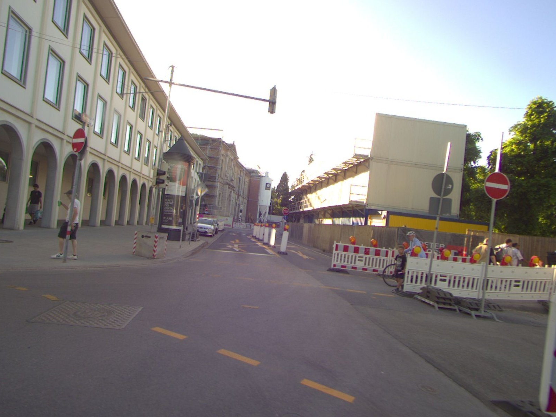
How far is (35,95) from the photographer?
13158mm

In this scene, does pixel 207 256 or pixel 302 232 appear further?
pixel 302 232

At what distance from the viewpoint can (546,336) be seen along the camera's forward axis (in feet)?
22.2

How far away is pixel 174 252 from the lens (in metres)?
12.4

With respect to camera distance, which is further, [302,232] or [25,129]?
[302,232]

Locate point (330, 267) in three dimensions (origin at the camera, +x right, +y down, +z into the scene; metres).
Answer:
(2.12, 2.30, 14.01)

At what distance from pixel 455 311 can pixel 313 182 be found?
27.9 m

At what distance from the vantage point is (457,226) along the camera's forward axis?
1927 cm

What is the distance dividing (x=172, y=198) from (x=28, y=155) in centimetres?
635

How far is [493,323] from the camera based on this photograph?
7351mm

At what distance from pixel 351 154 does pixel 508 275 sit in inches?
668

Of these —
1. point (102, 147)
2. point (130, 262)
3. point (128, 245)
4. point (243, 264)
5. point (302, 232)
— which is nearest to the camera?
point (130, 262)

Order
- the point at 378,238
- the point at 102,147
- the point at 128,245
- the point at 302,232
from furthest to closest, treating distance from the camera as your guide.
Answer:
1. the point at 302,232
2. the point at 102,147
3. the point at 378,238
4. the point at 128,245

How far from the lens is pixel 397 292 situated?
375 inches

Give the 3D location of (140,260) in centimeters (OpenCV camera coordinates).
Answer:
(-400, 146, 980)

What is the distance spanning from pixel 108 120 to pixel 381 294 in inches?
759

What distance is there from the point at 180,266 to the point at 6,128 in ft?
28.8

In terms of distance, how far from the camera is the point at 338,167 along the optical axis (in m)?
26.2

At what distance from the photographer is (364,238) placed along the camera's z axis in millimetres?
18595

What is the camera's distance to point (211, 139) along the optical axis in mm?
76708

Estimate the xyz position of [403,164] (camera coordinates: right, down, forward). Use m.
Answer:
(7.78, -2.63, 21.87)

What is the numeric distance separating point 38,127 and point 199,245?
8.23 meters
